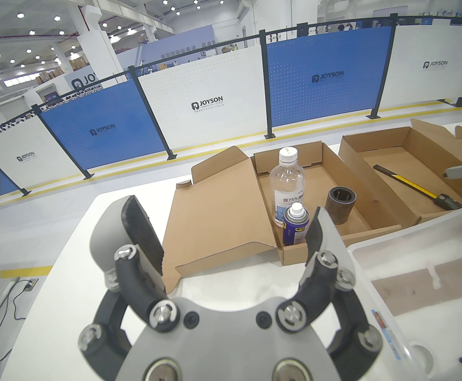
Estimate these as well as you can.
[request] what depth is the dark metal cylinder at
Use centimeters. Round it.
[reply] about 33 centimetres
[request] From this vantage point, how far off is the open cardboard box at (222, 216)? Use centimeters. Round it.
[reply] about 41 centimetres
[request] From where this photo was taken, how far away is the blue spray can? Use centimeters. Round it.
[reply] about 29 centimetres
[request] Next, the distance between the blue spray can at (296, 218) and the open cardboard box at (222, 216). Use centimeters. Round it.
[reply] about 17 centimetres
